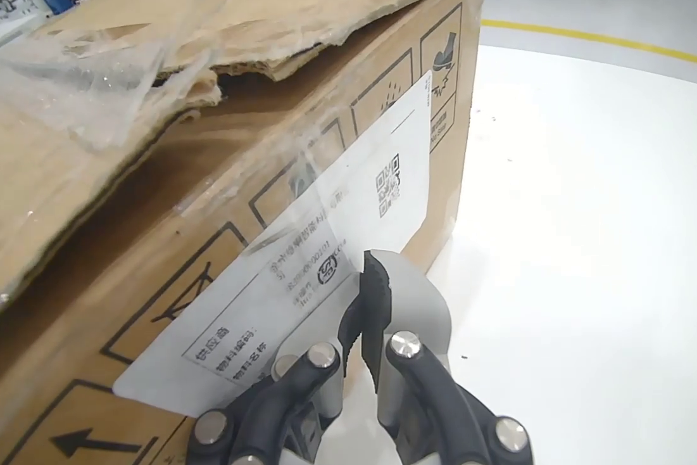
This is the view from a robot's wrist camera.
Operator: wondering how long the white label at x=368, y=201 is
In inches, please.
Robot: Approx. 5.1 inches
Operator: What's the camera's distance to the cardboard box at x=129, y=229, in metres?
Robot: Approx. 0.057 metres
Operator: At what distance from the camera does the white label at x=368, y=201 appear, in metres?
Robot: Approx. 0.110 metres
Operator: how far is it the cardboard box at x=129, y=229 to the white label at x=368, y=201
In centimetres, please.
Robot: Approx. 7.2 centimetres
